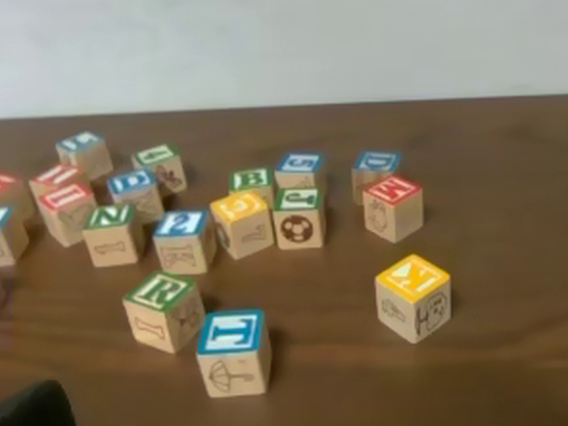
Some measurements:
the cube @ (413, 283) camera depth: 13.1 in
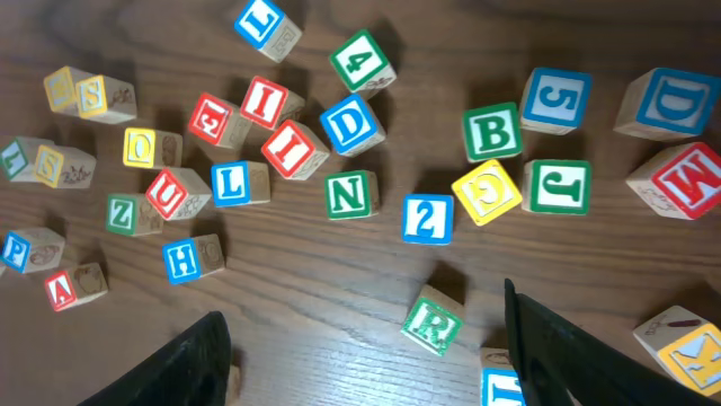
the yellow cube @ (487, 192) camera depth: 8.4 in
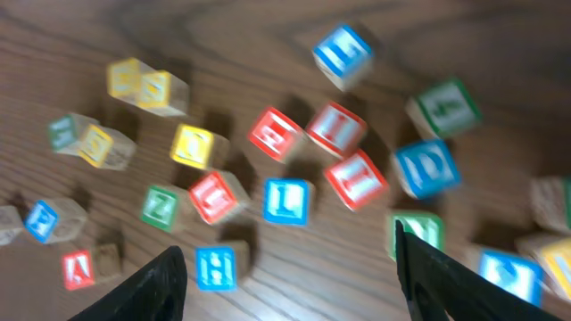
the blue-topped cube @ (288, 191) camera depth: 8.1 in
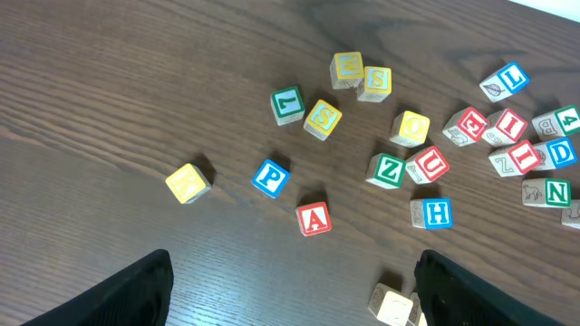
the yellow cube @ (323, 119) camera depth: 12.4 in
